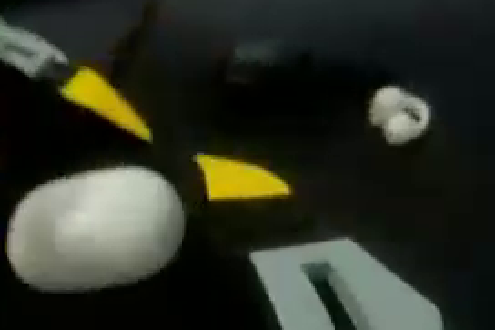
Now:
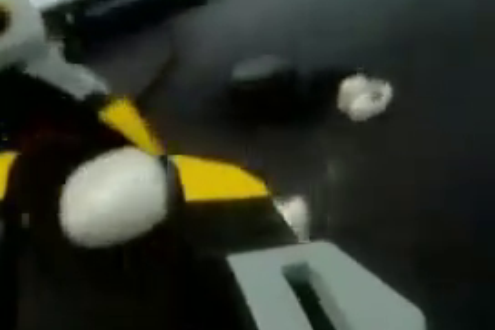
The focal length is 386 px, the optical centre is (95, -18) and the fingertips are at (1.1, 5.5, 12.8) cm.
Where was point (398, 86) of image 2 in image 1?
[433, 107]
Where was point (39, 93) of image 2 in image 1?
out of view
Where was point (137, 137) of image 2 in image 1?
[116, 114]
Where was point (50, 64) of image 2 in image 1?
out of view
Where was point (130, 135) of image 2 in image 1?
[106, 113]
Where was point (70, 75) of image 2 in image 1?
[15, 45]
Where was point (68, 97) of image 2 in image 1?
[16, 71]
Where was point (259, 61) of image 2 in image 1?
[265, 43]
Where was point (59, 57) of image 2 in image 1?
out of view
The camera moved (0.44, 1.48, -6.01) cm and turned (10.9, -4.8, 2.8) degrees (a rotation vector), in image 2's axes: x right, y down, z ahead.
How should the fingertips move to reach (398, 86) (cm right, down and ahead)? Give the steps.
Same point in image 1: (433, 107)
Lens distortion: too large to triangulate
Depth ≈ 16.3 cm
Right of the camera ≈ 17.1 cm
Down from the camera ≈ 5.9 cm
From the fingertips = (right, down, depth) - fingertips = (17.1, 5.9, 16.3) - (1.1, 5.5, 12.8) = (16.0, 0.4, 3.5) cm
Would the fingertips close on that exact spot? no
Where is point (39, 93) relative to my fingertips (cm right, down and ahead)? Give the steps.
Same point in image 1: out of view, so can't triangulate
Depth ≈ 26.0 cm
Right of the camera ≈ -4.0 cm
Down from the camera ≈ 7.8 cm
From the fingertips = (right, down, depth) - fingertips = (-4.0, 7.8, 26.0) - (1.1, 5.5, 12.8) = (-5.1, 2.3, 13.2) cm
Would the fingertips close on that exact spot? no
